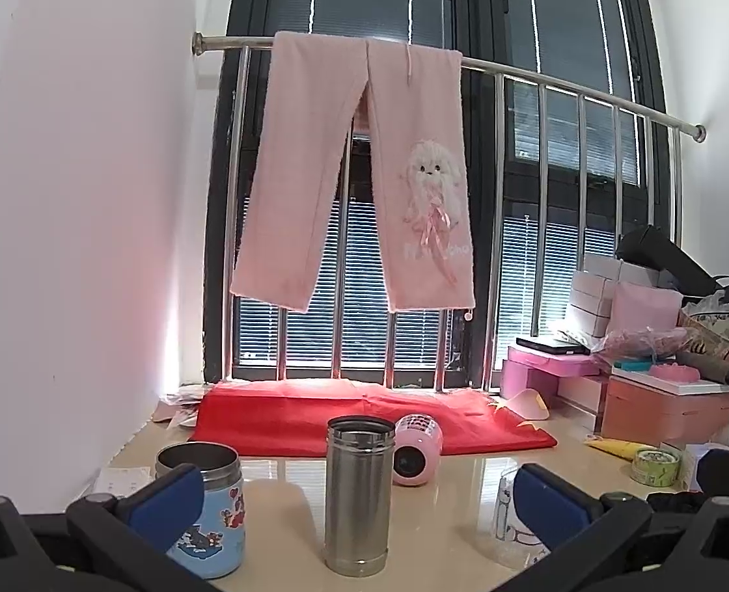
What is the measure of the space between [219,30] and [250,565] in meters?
1.278

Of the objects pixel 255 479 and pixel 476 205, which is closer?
pixel 255 479

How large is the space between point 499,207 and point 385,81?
424 millimetres

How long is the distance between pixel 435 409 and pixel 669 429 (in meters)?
0.458

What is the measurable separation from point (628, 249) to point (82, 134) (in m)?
1.233

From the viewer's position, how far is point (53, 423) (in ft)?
1.516

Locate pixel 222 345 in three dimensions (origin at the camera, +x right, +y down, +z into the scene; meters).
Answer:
(-0.353, 0.118, 1.176)

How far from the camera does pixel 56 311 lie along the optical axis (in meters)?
0.485

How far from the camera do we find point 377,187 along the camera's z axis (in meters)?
1.103

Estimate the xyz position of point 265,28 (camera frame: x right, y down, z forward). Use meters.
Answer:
(-0.272, -0.761, 1.211)

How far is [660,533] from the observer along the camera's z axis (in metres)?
0.074

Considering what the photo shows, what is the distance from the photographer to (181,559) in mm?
366

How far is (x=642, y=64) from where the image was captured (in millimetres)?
1403

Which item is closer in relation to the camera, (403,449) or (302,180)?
(403,449)

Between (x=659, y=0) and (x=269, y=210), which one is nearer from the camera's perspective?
(x=269, y=210)

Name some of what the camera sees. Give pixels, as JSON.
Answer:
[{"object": "blue cartoon mug", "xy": [206, 510]}]

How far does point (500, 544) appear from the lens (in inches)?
16.97

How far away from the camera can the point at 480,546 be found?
466 mm
